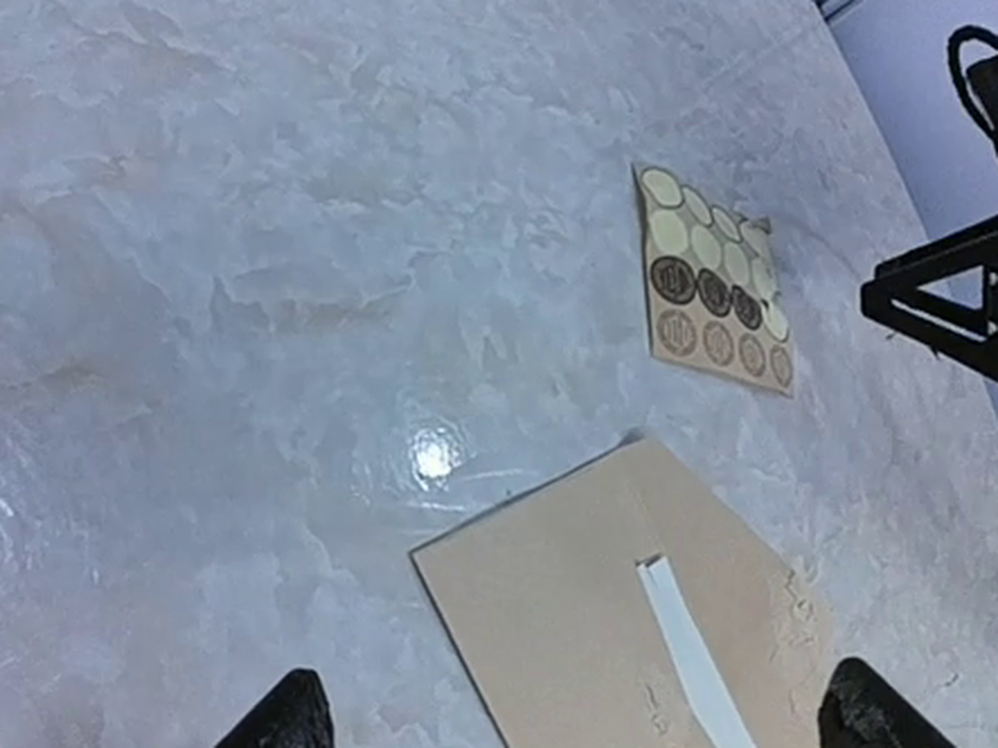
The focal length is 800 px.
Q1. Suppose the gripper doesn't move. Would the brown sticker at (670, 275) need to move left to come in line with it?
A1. Yep

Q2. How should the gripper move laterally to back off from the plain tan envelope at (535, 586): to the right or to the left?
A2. Right

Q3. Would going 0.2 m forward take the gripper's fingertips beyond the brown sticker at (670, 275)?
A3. Nope

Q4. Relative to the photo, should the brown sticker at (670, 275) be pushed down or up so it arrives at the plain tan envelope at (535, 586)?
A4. Down

